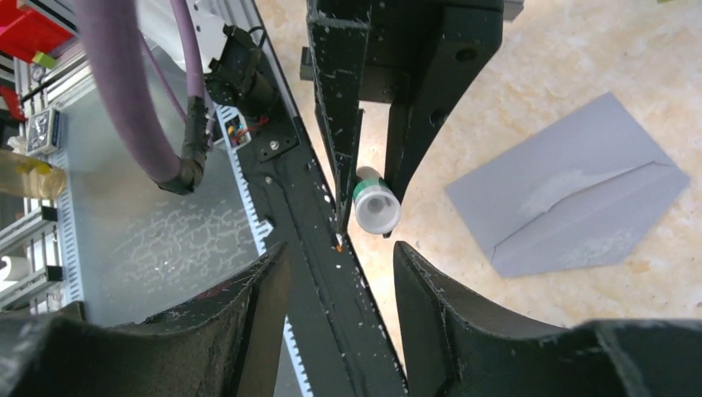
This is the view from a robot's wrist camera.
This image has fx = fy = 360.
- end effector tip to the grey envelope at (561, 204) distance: 355 millimeters
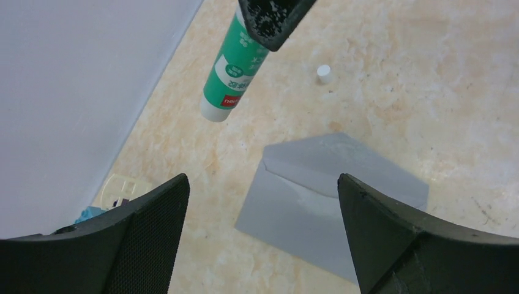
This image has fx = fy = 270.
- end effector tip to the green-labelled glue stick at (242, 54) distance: 72 millimeters
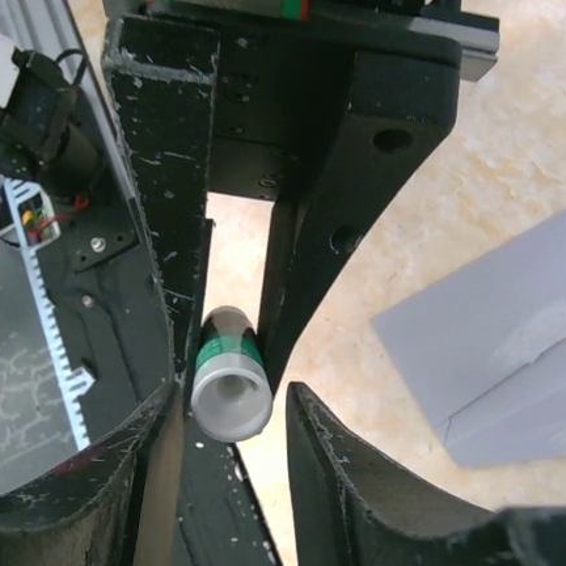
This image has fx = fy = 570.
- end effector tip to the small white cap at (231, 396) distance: 12 millimeters
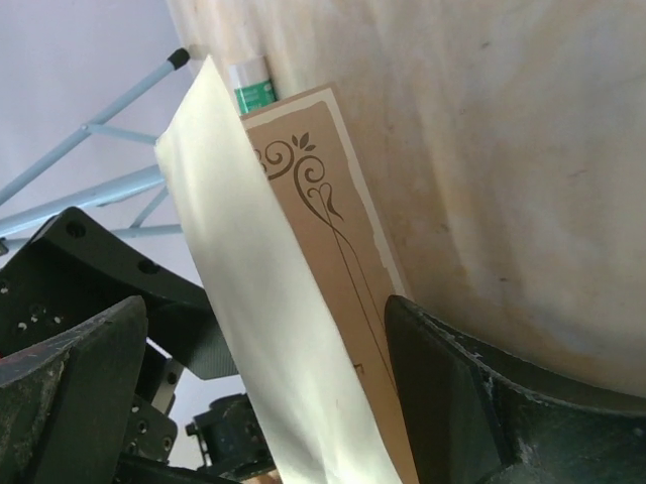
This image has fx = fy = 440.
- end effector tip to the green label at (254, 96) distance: 121 millimeters
